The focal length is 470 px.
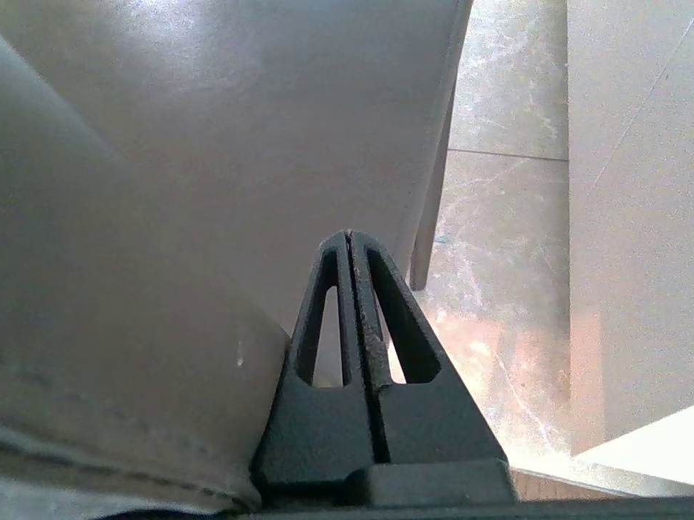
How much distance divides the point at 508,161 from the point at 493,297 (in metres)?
0.316

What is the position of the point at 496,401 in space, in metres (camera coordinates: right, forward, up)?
(0.227, 0.728, -0.217)

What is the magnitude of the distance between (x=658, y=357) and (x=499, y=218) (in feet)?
1.638

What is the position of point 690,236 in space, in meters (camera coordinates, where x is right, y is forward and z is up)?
(0.292, 0.416, 0.020)

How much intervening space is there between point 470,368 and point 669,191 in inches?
15.44

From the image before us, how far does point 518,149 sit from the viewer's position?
3.231 feet

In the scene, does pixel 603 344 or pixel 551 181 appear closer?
pixel 603 344

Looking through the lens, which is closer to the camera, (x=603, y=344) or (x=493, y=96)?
(x=603, y=344)

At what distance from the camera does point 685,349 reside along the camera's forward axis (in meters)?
0.391

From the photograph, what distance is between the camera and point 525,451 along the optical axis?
0.689 metres

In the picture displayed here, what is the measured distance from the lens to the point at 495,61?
1.127m

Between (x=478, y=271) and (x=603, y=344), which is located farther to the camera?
(x=478, y=271)

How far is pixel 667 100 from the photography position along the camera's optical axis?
50.8 cm

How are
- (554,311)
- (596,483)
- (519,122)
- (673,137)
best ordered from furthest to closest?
1. (519,122)
2. (554,311)
3. (596,483)
4. (673,137)

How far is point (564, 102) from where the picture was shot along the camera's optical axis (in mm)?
1040

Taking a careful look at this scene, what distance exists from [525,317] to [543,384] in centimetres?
11.3

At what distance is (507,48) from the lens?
1.146m

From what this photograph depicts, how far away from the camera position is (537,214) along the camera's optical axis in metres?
0.899

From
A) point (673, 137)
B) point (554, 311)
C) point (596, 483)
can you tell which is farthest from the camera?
point (554, 311)

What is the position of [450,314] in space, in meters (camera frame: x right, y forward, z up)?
(0.174, 0.808, -0.094)

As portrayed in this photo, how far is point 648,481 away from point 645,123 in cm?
46.4

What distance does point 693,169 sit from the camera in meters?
0.433

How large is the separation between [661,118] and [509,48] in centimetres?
72.6
